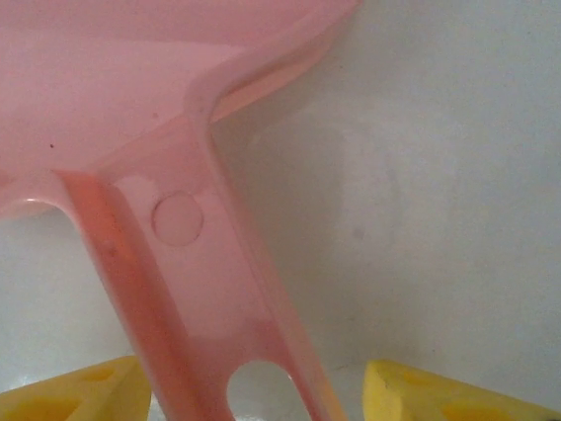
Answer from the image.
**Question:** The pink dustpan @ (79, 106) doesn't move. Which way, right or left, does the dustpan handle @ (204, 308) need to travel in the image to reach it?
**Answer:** Left.

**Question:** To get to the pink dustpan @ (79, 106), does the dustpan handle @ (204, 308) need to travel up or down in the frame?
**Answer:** Up.

